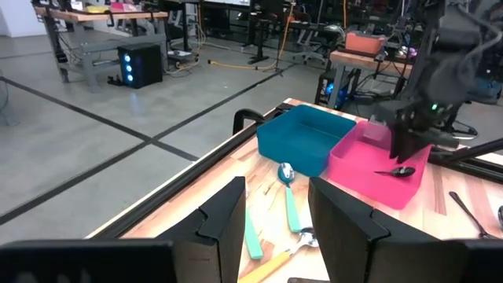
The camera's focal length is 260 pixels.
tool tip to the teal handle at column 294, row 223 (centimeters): 37.5
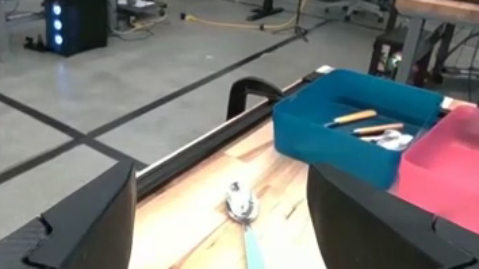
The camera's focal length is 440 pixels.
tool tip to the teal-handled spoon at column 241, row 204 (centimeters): 40.8
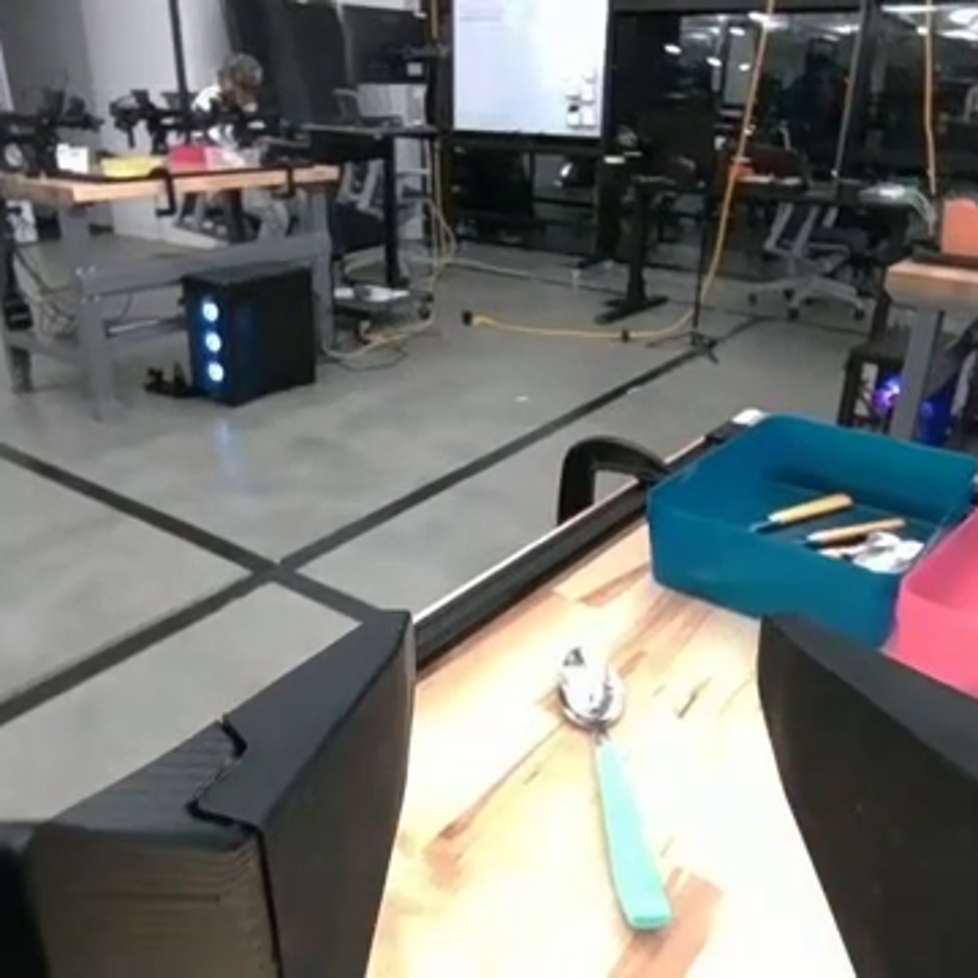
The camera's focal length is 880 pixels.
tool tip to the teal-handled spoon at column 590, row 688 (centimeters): 41.1
